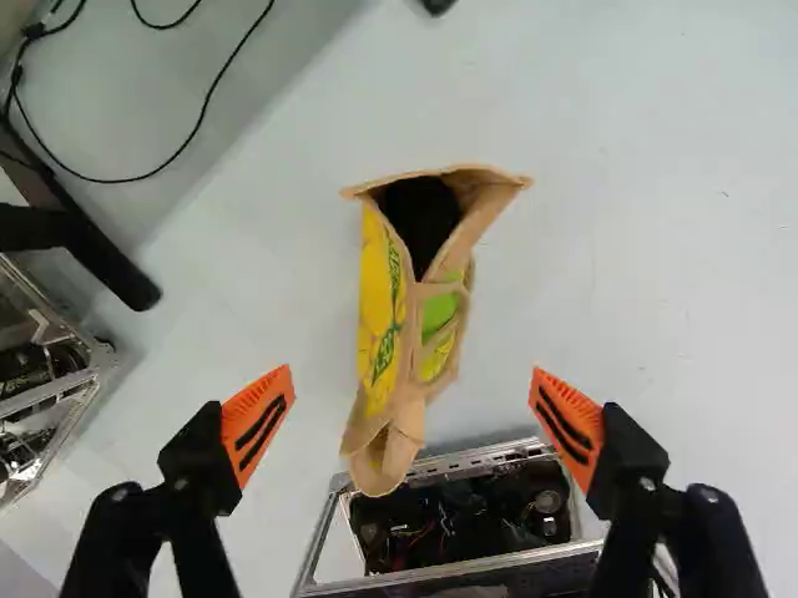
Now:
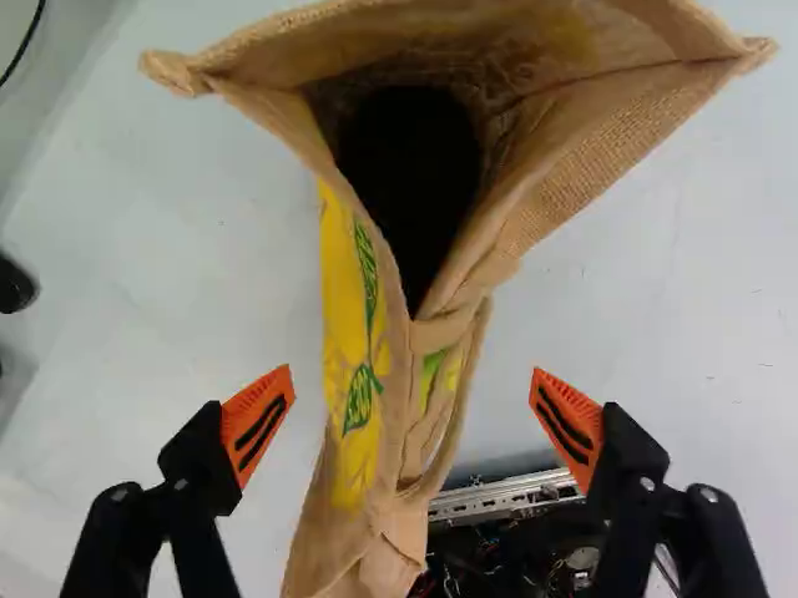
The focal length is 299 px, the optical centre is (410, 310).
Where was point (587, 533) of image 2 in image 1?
[550, 480]
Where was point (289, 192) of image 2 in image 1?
[342, 236]
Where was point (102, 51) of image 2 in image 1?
[236, 153]
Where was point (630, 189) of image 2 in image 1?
[557, 234]
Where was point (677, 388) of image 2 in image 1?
[616, 375]
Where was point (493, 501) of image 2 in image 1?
[479, 460]
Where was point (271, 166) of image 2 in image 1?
[332, 220]
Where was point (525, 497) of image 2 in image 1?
[503, 457]
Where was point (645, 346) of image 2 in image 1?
[585, 341]
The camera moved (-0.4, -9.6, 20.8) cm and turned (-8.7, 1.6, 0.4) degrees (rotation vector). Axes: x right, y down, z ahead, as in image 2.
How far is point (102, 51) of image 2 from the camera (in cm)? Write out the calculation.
Match in image 1: (236, 153)
Lens distortion: too large to triangulate
Estimated depth ≈ 34.4 cm
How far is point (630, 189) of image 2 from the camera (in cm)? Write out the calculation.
Match in image 1: (557, 234)
Lens distortion: small
Without the rotation = (557, 234) rotated by (8.7, -1.6, -0.4) degrees = (553, 184)
Disparity in x = 553 − 630 = -77 px
Pixels from centre = 553 − 410 = 143 px
Depth = (focal length × move right − pixels from centre × move ahead) ÷ disparity = (299 × (-0.4) − 143 × 20.8) ÷ (-77) = (-119.6 − 2974.4) ÷ (-77) = -3094 ÷ (-77) = 40.2 cm
